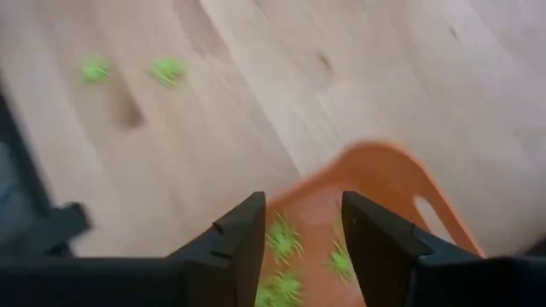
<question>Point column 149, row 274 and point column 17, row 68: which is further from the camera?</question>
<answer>point column 17, row 68</answer>
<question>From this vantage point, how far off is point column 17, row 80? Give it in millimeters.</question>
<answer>around 260 mm</answer>
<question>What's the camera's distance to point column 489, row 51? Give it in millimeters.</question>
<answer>around 272 mm</answer>
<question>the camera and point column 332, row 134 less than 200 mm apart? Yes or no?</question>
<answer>no</answer>
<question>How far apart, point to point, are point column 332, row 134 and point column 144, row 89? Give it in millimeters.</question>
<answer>around 181 mm</answer>
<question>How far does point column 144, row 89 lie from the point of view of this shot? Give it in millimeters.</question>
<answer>around 261 mm</answer>
